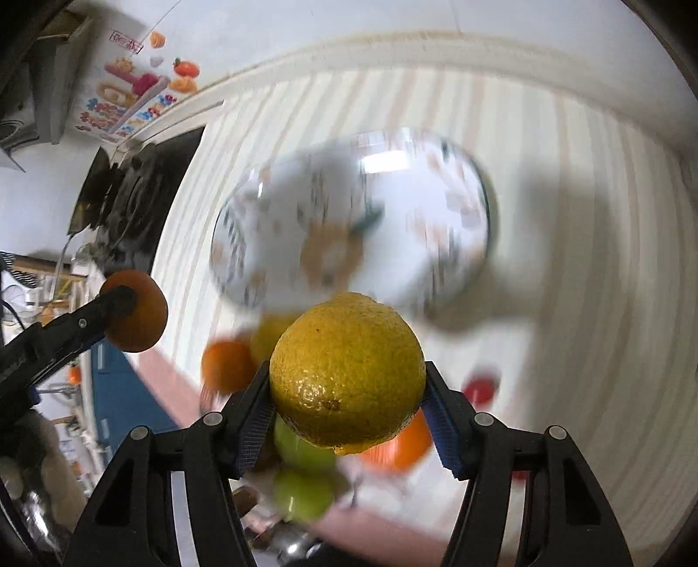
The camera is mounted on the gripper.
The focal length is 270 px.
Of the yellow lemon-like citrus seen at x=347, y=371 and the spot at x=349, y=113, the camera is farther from the spot at x=349, y=113.
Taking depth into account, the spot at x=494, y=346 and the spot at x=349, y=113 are 27 cm apart.
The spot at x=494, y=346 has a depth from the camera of 18 cm.
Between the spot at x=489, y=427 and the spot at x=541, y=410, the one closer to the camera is the spot at x=489, y=427.
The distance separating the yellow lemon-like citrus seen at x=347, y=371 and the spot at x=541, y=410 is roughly 18 cm.
